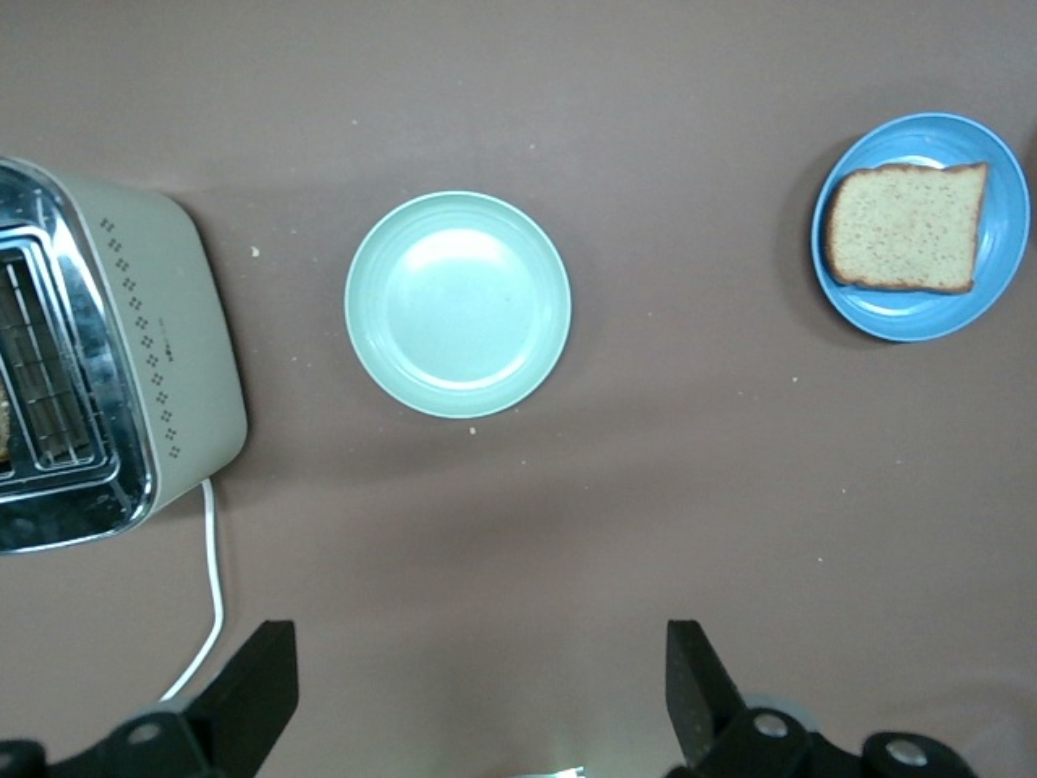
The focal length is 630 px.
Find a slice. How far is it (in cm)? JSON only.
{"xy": [901, 226], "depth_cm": 55.7}
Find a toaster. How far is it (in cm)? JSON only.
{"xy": [120, 388], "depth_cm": 40.1}
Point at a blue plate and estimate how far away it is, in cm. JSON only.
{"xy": [924, 138], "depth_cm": 55.9}
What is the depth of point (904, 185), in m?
0.551
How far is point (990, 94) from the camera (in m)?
0.560
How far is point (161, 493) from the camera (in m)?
0.428
